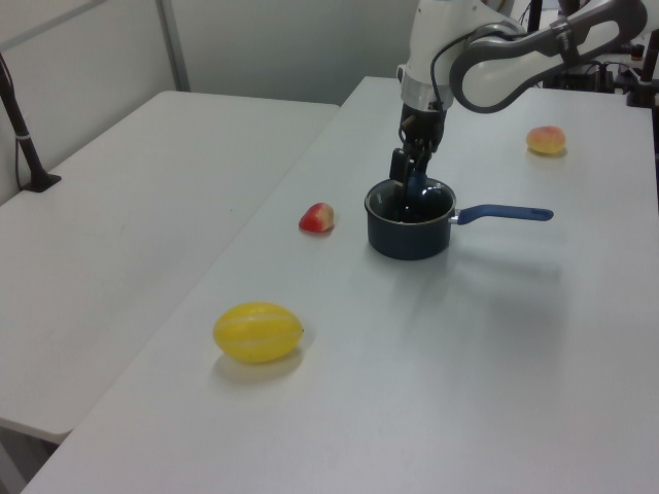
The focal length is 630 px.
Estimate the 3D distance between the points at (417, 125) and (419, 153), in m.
0.06
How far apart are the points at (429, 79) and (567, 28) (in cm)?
22.5
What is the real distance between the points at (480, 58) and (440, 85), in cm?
12.9
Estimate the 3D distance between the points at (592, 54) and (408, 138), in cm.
32.7
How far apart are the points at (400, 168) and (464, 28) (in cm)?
24.8
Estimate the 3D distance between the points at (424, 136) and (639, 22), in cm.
36.1
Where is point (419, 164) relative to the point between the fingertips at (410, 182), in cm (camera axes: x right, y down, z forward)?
1.9, -3.6, 1.4
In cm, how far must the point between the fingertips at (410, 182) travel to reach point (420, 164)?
4.3
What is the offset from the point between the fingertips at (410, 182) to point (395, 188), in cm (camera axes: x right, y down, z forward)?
-3.1, 1.5, -4.2
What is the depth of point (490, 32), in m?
0.91
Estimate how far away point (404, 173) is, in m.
1.08
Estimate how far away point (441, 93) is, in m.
1.00
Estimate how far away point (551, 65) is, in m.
0.85
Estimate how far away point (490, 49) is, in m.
0.86
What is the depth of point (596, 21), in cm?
80.9
